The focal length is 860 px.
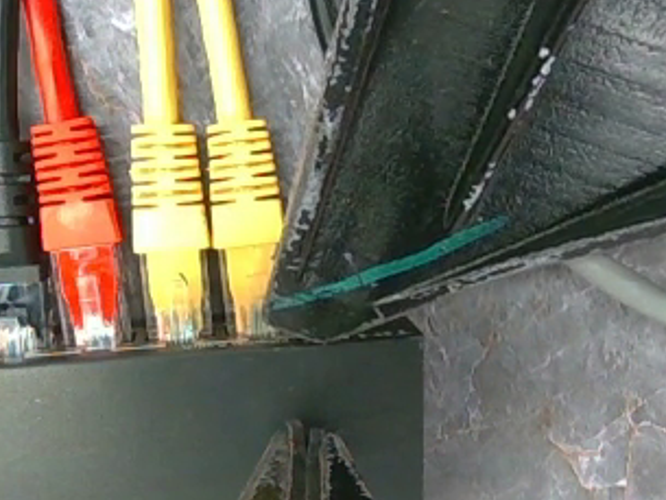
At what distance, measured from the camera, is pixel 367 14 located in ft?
0.34

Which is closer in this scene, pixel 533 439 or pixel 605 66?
pixel 605 66

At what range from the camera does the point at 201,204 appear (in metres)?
0.15

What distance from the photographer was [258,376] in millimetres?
147

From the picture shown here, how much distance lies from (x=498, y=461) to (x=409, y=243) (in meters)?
0.08

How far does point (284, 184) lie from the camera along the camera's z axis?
0.547 ft

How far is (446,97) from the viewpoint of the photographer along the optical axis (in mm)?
117

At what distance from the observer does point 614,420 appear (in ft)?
0.62

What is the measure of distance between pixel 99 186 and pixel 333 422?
58 millimetres

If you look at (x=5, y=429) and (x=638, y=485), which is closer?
(x=5, y=429)

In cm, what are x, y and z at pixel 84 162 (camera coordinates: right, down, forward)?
(-4.3, -1.5, 14.8)

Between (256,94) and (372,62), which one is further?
(256,94)

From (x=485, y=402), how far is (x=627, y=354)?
33 millimetres

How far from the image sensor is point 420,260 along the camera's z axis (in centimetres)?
13.2

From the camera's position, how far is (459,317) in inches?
7.03

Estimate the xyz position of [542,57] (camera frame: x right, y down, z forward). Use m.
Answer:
(0.026, -0.023, 0.107)

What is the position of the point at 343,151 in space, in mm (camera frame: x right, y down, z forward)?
(2, -14, 123)

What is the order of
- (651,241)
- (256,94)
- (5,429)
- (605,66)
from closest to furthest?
(605,66) → (5,429) → (256,94) → (651,241)

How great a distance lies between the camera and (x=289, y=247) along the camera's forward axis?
0.13 m

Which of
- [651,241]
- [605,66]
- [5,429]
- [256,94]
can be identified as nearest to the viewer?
[605,66]

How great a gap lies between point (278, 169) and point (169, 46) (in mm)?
30

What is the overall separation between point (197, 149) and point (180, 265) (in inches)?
0.92
